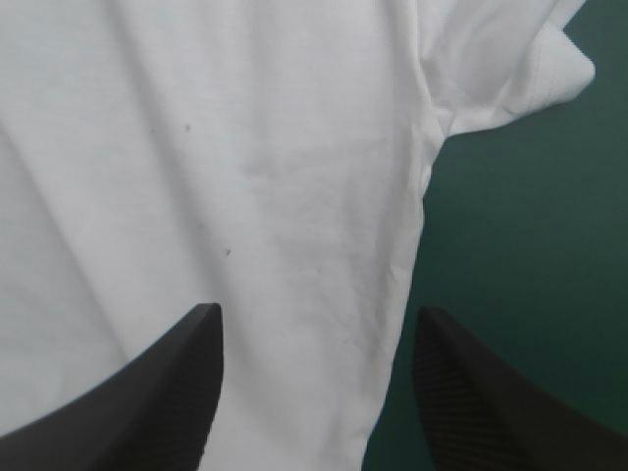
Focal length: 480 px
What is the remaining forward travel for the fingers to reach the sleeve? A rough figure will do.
Still 4 inches.
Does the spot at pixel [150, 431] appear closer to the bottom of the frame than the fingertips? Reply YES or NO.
YES.
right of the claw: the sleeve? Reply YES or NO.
YES
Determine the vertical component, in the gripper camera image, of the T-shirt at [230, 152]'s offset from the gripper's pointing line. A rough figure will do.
Just 1 inch up.
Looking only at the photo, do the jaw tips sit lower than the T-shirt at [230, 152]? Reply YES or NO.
YES.
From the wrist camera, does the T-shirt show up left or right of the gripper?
That's left.
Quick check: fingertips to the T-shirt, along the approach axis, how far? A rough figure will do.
The T-shirt: 4 inches.
